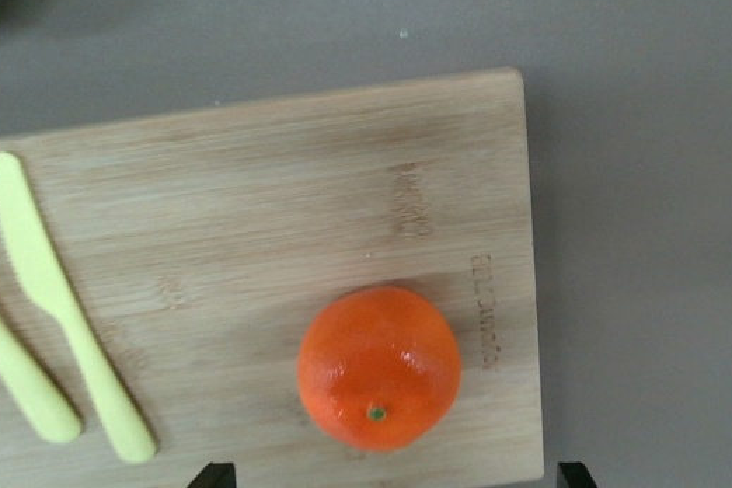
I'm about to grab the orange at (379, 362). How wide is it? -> Somewhere near 7.3 centimetres.
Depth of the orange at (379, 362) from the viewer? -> That's 22.8 centimetres.
